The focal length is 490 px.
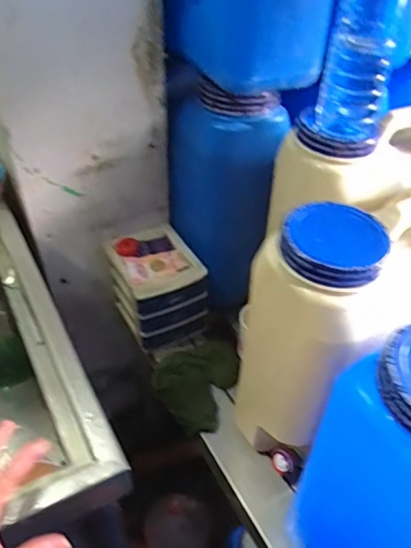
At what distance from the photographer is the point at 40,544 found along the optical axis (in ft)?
1.345

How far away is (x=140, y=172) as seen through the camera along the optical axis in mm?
915

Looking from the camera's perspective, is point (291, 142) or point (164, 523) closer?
point (291, 142)

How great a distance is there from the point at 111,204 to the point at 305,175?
38.1 cm

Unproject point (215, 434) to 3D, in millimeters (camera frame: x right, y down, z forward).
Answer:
(18, 272, 814)

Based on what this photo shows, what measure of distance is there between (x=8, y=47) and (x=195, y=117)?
0.957ft

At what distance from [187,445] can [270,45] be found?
959 millimetres

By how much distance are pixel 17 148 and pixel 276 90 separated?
1.302 feet

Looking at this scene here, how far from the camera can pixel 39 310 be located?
27.38 inches

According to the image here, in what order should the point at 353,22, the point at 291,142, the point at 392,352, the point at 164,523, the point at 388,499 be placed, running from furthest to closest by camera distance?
1. the point at 164,523
2. the point at 291,142
3. the point at 353,22
4. the point at 388,499
5. the point at 392,352

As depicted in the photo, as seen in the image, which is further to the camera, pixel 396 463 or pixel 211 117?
pixel 211 117

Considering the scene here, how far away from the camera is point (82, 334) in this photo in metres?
1.050

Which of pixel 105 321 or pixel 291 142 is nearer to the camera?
pixel 291 142

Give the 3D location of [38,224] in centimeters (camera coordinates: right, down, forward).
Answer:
(-28.2, -8.1, 87.0)

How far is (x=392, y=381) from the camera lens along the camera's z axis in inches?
14.69

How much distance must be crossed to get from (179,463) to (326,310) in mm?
918

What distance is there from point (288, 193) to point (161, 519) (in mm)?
791

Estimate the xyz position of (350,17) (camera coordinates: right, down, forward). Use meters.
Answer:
(0.181, -0.315, 0.635)

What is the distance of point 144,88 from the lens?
806mm

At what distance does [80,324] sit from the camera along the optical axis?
1.035 meters

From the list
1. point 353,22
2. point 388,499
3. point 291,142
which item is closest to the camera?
point 388,499

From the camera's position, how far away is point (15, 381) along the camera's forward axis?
1.125m

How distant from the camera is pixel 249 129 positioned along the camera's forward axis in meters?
0.806
